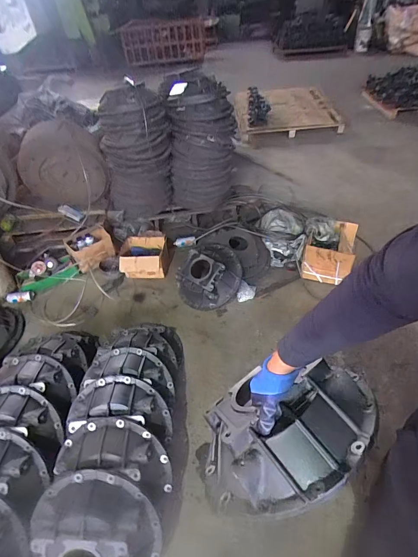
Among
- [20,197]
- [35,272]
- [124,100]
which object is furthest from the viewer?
[20,197]

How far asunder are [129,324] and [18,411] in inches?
30.66

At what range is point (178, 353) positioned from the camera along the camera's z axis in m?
1.576

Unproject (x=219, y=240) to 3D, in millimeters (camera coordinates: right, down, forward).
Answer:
(64, -231, 1986)

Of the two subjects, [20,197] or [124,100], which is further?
[20,197]

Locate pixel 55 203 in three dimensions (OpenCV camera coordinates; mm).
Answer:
(-1051, -511, 2253)

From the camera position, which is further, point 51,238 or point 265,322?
point 51,238

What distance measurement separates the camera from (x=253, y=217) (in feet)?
7.908

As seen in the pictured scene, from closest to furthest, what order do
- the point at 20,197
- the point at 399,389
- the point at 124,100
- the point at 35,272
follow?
the point at 399,389, the point at 124,100, the point at 35,272, the point at 20,197

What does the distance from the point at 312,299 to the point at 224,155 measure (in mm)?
1183

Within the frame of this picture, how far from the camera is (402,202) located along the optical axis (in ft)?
7.092

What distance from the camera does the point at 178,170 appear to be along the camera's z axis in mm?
2156

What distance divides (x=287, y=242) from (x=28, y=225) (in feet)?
5.614

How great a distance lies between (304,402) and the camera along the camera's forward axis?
63.0cm

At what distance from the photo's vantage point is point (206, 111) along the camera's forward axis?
6.221ft

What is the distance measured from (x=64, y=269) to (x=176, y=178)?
920 mm

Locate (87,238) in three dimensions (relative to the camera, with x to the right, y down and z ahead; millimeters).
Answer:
(-768, -252, 2074)

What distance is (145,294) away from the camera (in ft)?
6.291

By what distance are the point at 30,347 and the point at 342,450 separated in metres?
1.328

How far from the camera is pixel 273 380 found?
0.576 metres

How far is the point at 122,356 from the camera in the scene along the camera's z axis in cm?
132.8

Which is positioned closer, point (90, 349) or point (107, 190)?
point (90, 349)

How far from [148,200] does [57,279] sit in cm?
78.4
